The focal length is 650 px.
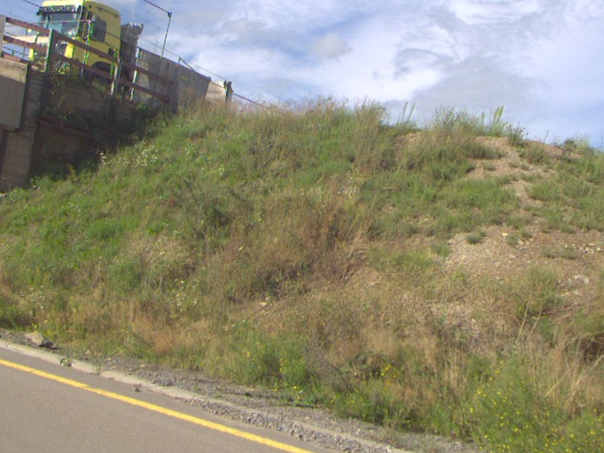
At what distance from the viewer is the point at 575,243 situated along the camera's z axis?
1172cm

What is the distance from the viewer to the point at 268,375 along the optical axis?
7.59 m

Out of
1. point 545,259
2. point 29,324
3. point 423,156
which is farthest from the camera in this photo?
point 423,156

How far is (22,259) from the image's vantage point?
14157 mm

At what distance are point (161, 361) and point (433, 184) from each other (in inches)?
307

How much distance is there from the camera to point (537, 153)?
15185mm

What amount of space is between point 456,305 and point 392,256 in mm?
2104

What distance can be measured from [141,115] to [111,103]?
4.23 feet

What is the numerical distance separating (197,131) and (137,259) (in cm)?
772

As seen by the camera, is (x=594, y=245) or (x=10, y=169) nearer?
(x=594, y=245)

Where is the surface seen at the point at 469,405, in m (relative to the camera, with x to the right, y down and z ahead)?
(1.68, 1.73, 6.44)

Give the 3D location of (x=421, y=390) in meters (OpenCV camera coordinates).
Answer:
(1.31, 1.73, 7.04)

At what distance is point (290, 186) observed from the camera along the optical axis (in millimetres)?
15507

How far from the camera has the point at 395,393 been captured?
6.80 metres

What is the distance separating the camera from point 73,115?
19217mm

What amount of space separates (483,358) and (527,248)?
4052mm

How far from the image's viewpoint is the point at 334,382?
6680mm

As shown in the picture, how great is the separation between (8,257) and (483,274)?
34.1ft

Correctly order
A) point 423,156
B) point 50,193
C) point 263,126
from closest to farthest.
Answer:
point 423,156 < point 50,193 < point 263,126

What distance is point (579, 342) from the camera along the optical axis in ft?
28.9

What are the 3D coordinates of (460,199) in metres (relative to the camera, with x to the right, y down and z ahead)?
(3.23, -0.52, 13.35)

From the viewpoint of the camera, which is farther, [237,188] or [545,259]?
[237,188]

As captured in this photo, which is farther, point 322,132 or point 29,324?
point 322,132
